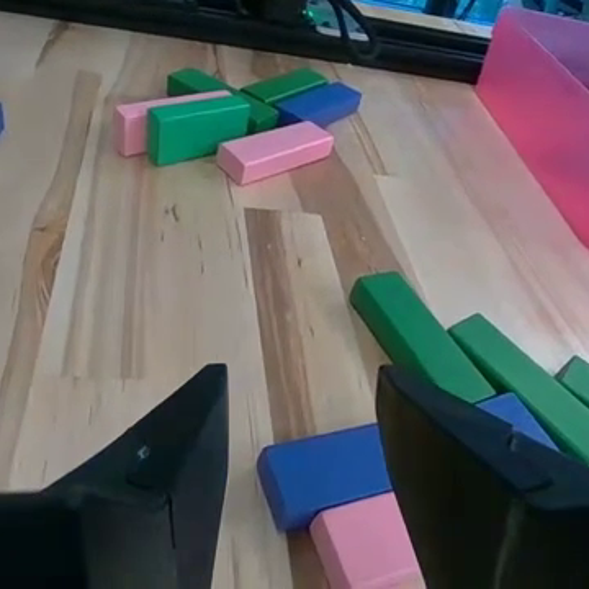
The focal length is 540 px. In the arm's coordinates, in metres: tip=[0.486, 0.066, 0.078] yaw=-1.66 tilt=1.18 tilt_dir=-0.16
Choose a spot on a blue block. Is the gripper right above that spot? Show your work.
Blue block: at (329, 475)
Spot straight below the gripper: (252, 546)
Offset right in the picture ≈ 0.022 m
Offset up in the picture ≈ 0.019 m
Picture right, in the arm's axes = (cos(yaw), sin(yaw)) = (cos(-1.66), sin(-1.66)) = (-0.089, -0.996)
Picture up, in the arm's axes = (-sin(yaw), cos(yaw)) = (0.996, -0.089)
Move = offset right × picture right + offset up × picture up = 0.022 × (-0.089, -0.996) + 0.019 × (0.996, -0.089) = (0.017, -0.024) m
New position = tip + move = (0.486, 0.066) + (0.017, -0.024) = (0.503, 0.042) m
Length of the move = √(0.017² + (-0.024)²) = 0.029 m
Lined up (within 0.02 m)? 0.029 ≥ 0.02, so no
